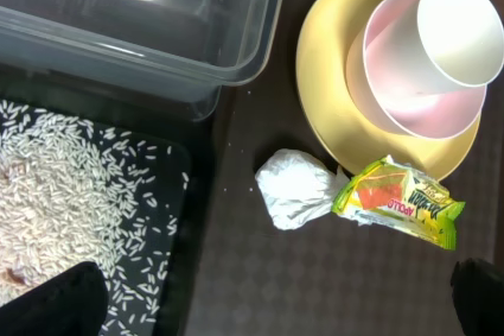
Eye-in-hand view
> With the gripper fingers opening to 20 centimeters, is the white cup narrow enough to fit between them?
1. No
2. Yes
2.
> Consider the white cup. Is the yellow plate near [357, 143] to its right or its left in the image?
1. right
2. left
2.
> vertically in the picture, does the yellow plate near [357, 143] go down or up to reach the white cup?
1. down
2. up
2.
> Using the snack wrapper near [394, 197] as the origin, is the white cup up or down along the image's vertical axis?
1. down
2. up
2.
